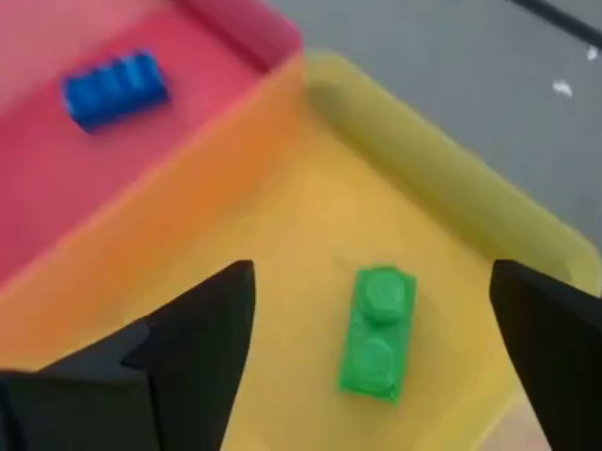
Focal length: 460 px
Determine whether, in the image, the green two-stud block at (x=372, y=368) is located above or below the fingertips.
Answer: below
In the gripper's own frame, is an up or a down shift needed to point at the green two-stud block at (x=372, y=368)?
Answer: down
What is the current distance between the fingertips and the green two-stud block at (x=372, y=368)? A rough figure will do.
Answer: 110mm
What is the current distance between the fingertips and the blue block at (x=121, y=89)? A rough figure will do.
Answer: 256mm
